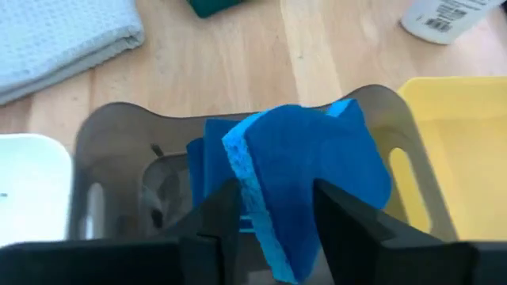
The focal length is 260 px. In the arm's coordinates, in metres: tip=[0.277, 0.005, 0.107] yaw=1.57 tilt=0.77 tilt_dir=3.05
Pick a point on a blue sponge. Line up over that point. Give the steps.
Blue sponge: pixel (305, 186)
Where the gripper would land: (279, 188)
Gap right in the picture ~ 0.011 m
Gap up in the picture ~ 0.000 m
Picture right, in the arm's axes = (cos(yaw), sin(yaw)) = (cos(1.57), sin(1.57)) = (0.001, 1.000)
Picture up, in the arm's axes = (-sin(yaw), cos(yaw)) = (-1.000, 0.001)
Move = gap right * picture right + gap up * picture up = 0.011 * (0.001, 1.000) + 0.000 * (-1.000, 0.001) = (0.000, 0.011) m
Target = tip + move = (0.277, 0.005) + (0.000, 0.011) = (0.277, 0.016) m
Length of the move = sqrt(0.000**2 + 0.011**2) = 0.011 m
Lined up before the move (within 0.02 m)? 0.011 < 0.02, so yes
